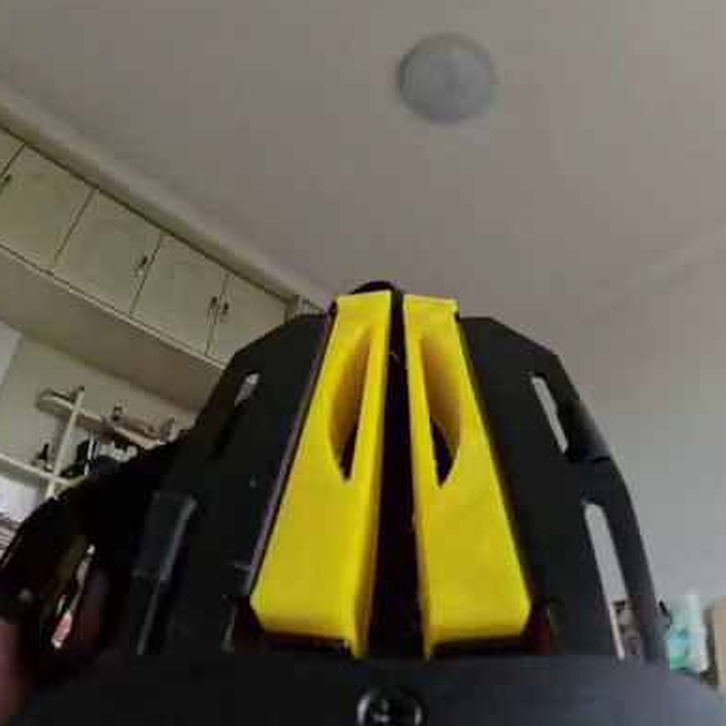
### From the camera's point of view, is pixel (47, 209) or pixel (713, 115) farther away? Answer in a sentence.
Comparing pixel (47, 209) and pixel (713, 115), the more distant object is pixel (47, 209).

### Need depth of pixel (516, 486) from the camera. Answer in a sentence.
Pixel (516, 486) is at a depth of 7 cm.

### From this vantage point, how far off is pixel (132, 276)? Answer in a sentence.
The distance from the camera to pixel (132, 276) is 269 cm.

### Which is nearest the camera out of pixel (717, 124) and pixel (42, 229)? Answer in a sentence.
When pixel (717, 124) and pixel (42, 229) are compared by distance to the camera, the closer is pixel (717, 124).

### How much distance lies between pixel (42, 229) and pixel (516, 486), point to point? Answer in a sentence.
The straight-line distance between pixel (42, 229) and pixel (516, 486) is 295 cm.

### Estimate depth: pixel (708, 522). Answer in a sentence.
The distance between the lens and pixel (708, 522) is 221 cm.

### Give me the direct distance from pixel (708, 522) to pixel (717, 124). Answer in a sentence.
The estimated distance from pixel (717, 124) to pixel (708, 522) is 195 cm.

